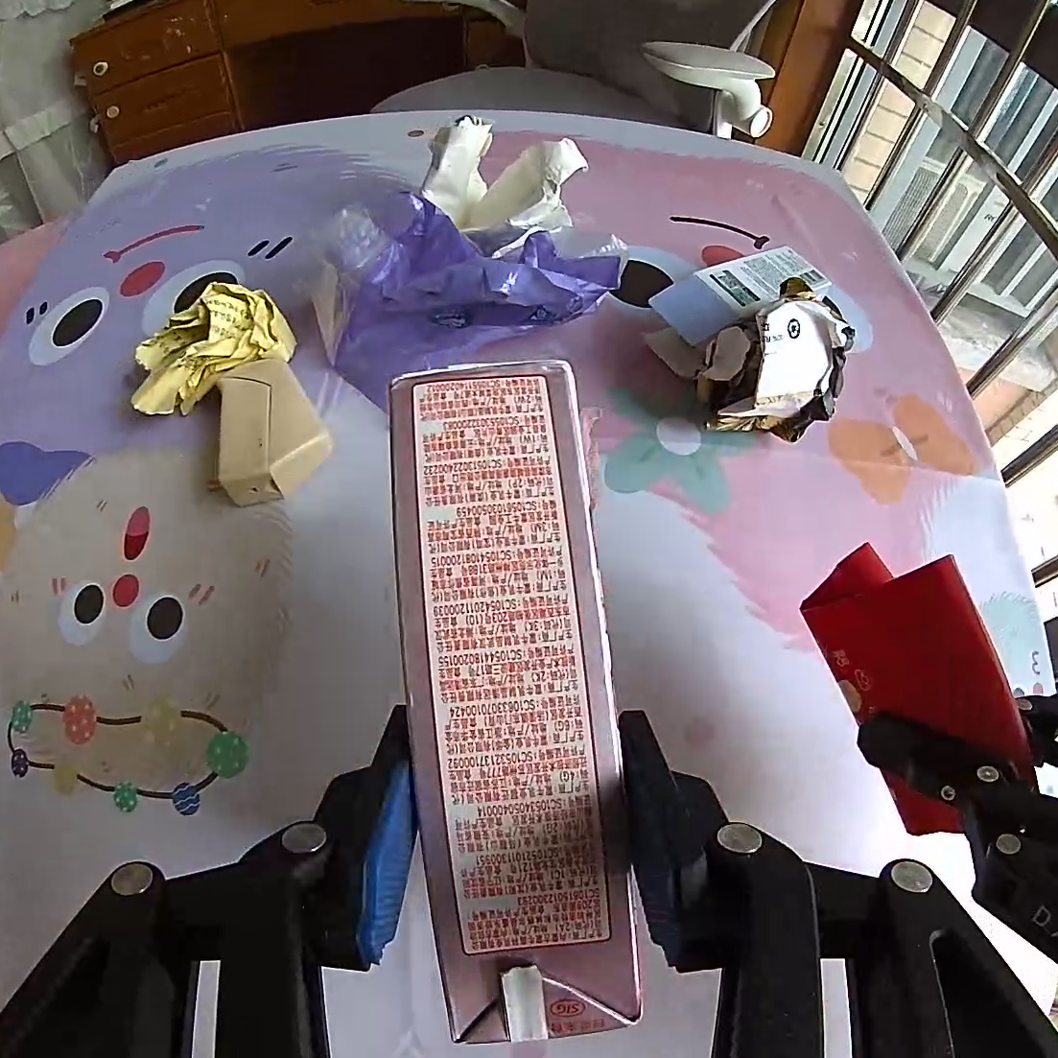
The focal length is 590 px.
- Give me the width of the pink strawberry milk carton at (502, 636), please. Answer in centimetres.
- 3.9 cm
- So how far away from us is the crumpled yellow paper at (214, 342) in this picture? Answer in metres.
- 0.213 m
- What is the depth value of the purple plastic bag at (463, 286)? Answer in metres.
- 0.209 m
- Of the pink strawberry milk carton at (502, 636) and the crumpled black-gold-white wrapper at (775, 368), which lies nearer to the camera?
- the pink strawberry milk carton
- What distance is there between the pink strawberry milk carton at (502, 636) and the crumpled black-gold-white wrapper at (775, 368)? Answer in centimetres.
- 16.5 cm
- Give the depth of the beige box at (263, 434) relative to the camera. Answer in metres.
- 0.214 m
